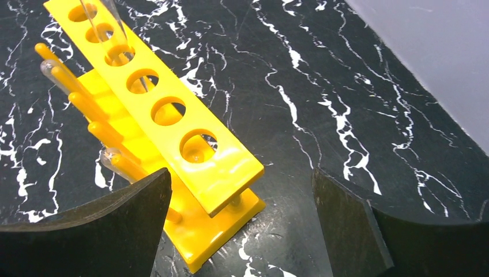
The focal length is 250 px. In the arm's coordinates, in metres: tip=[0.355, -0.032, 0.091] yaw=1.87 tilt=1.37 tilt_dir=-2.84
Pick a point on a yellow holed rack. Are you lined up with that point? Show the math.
Yellow holed rack: pixel (218, 191)
Going straight down, the gripper lands at: (231, 170)
Error right in the picture ≈ -0.006 m
Error up in the picture ≈ -0.018 m
Picture right, in the arm's axes = (cos(yaw), sin(yaw)) = (cos(1.87), sin(1.87)) = (-0.295, 0.956)
Picture up, in the arm's axes = (-sin(yaw), cos(yaw)) = (-0.956, -0.295)
Move = error right · picture right + error up · picture up = -0.006 · (-0.295, 0.956) + (-0.018) · (-0.956, -0.295) = (0.019, 0.000) m
Goal = tip + move = (0.355, -0.032) + (0.019, 0.000) = (0.374, -0.032) m
Length of the move = √(0.019² + 0.000²) = 0.019 m
Lined up (within 0.02 m)? 0.019 < 0.02, so yes
